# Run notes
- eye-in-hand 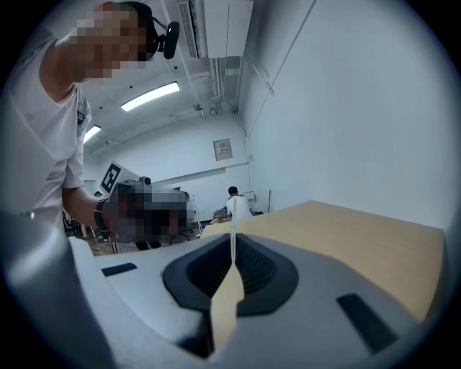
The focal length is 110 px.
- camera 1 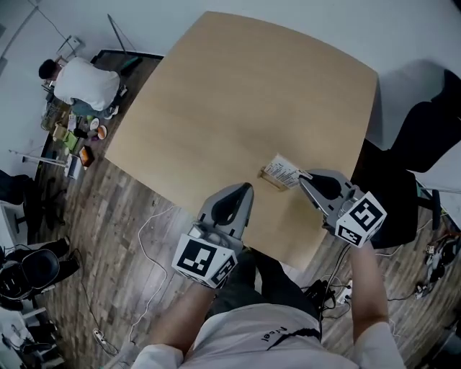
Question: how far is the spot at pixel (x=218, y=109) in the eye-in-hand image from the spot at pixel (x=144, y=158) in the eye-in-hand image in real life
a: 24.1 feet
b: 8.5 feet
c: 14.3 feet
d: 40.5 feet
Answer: b

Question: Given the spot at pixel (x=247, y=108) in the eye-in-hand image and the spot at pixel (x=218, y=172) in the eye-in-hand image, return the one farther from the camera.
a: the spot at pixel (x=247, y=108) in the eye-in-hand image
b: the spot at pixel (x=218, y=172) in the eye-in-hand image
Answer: b

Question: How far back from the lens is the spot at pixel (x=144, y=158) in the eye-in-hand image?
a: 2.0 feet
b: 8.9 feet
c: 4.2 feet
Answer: b

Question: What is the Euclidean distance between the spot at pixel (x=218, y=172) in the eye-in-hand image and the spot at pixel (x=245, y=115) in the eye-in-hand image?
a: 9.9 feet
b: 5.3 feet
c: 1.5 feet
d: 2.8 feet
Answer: b

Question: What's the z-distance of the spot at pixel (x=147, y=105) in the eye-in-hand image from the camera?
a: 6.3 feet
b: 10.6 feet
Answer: a

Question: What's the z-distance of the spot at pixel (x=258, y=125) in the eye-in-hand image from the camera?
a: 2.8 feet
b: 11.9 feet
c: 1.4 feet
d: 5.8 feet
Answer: d

